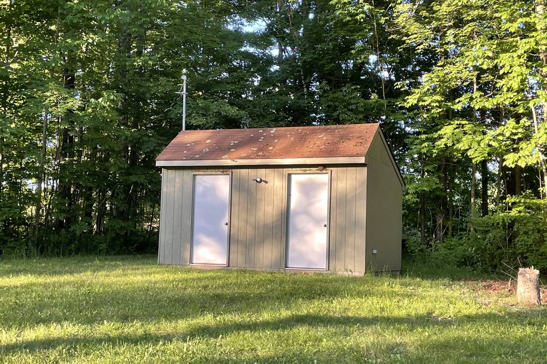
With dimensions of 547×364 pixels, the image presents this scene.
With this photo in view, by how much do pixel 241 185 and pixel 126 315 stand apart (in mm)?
5003

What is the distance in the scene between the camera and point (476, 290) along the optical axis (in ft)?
26.6

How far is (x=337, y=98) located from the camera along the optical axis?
55.2 ft

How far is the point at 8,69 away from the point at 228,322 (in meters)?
11.5

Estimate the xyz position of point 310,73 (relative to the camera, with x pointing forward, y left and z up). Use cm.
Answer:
(1848, -140, 409)

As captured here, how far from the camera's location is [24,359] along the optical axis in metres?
3.77

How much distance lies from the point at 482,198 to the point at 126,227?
39.3 ft

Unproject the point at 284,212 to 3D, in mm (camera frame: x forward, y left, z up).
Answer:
(9664, -206, -608)

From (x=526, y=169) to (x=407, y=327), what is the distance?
513 inches

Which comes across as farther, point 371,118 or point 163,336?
point 371,118

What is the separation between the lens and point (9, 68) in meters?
13.3

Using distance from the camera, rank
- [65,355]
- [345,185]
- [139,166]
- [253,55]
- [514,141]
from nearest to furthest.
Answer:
[65,355], [345,185], [514,141], [139,166], [253,55]

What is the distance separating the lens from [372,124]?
404 inches

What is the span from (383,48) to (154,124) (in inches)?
322

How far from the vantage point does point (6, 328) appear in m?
4.71

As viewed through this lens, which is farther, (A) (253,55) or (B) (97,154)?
(A) (253,55)

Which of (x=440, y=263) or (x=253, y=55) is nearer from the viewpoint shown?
(x=440, y=263)

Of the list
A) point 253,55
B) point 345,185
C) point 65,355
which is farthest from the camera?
point 253,55

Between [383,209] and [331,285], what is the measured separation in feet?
11.4

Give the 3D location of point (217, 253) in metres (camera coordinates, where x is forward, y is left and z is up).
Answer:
(10.14, 1.14, -1.47)

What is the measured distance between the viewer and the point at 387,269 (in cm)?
1051

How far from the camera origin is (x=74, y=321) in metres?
5.00

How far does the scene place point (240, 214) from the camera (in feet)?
32.9
